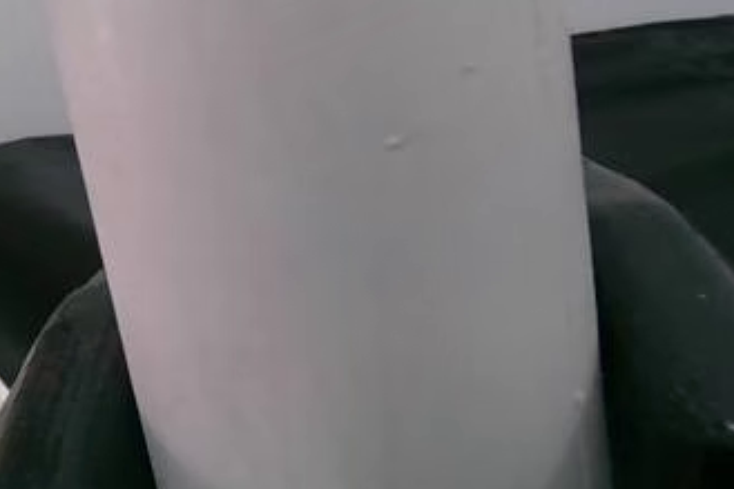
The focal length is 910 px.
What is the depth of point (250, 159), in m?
0.056
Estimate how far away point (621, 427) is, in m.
0.062
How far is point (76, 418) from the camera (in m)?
0.062
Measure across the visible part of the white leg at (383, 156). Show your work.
Actual span ≈ 3.4 cm
Edges: (90, 187), (574, 137)
Apparent span = √((574 - 90)² + (187 - 137)²) = 487 px
